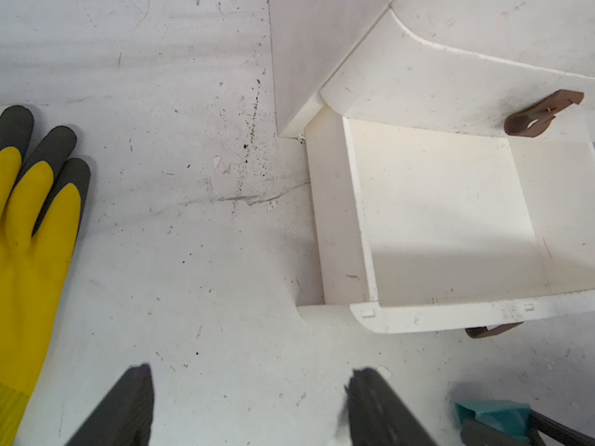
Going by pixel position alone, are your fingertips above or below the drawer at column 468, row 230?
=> In the photo, the fingertips are below the drawer at column 468, row 230.
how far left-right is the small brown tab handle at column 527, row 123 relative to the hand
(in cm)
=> For the small brown tab handle at column 527, row 123: 17.6 centimetres right.
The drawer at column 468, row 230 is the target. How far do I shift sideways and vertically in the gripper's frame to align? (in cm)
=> The sideways and vertical offset from the gripper's axis to the drawer at column 468, row 230 is 19.7 centimetres right and 10.8 centimetres down.
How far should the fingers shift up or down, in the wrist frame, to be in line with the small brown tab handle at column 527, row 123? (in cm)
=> Looks like 1.0 centimetres up.
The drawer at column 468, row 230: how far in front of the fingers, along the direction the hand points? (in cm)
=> 22.5 centimetres along the approach axis.
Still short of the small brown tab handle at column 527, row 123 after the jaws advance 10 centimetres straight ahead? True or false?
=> true
